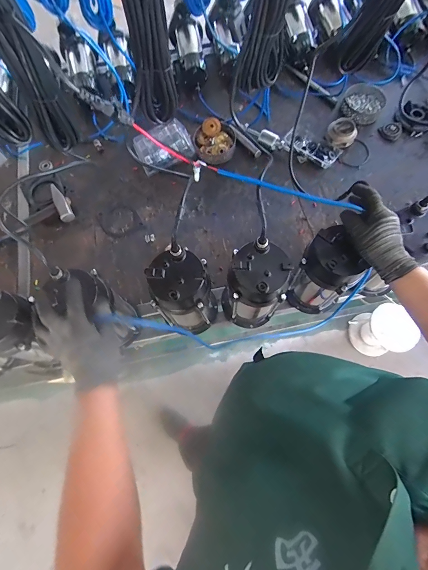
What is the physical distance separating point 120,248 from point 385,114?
990 mm

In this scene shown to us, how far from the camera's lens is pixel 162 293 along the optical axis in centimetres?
58.7

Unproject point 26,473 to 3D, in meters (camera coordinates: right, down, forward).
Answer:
(-0.942, 0.948, 1.508)

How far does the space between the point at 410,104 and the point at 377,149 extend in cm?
21.8

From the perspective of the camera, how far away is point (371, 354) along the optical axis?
5.018ft

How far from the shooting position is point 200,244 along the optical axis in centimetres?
88.3

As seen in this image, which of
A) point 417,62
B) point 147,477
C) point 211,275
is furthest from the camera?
point 147,477

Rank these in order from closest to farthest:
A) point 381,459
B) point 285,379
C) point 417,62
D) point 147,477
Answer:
point 381,459
point 285,379
point 417,62
point 147,477

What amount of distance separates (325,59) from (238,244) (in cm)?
82.4

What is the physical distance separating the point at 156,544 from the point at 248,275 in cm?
131.7

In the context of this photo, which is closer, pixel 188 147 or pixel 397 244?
pixel 397 244

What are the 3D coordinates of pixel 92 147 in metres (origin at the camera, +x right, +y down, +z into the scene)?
(-0.405, -0.460, 1.003)

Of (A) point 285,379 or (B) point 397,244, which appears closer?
(A) point 285,379

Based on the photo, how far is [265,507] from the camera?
0.246 m

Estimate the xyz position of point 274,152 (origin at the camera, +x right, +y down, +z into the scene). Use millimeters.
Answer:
(194, -429, 972)

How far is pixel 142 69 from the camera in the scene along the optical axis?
0.516 metres

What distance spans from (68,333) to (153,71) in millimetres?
466

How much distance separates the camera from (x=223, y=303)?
2.648ft

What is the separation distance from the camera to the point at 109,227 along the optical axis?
908 millimetres

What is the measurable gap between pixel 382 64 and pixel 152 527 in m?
2.063

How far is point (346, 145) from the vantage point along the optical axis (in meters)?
0.977

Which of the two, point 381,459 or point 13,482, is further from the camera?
point 13,482

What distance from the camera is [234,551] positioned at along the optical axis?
0.739ft
